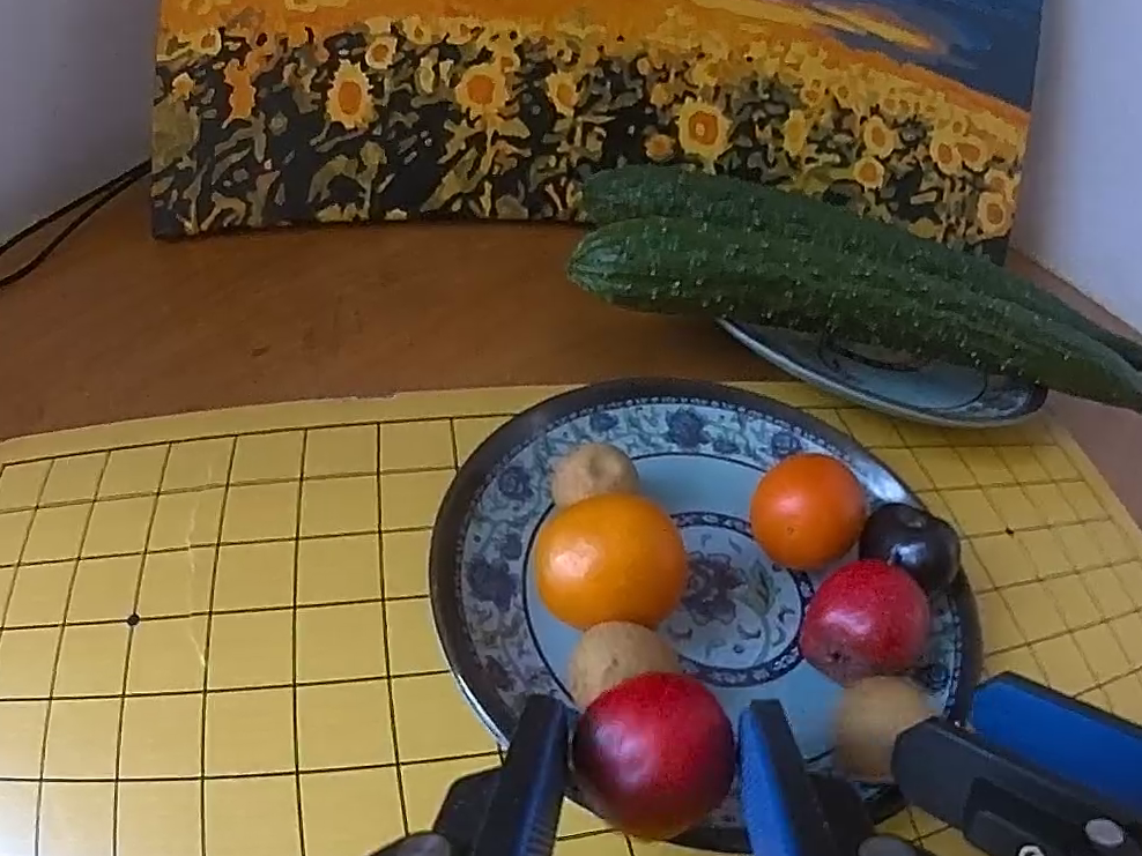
the red apple at (654,745) width estimate: 27 mm
camera-to-yellow grid board at (172,667) distance: 146 mm
the red apple at (654,745) vs the brown round fruit at (616,652) nearer camera: the red apple
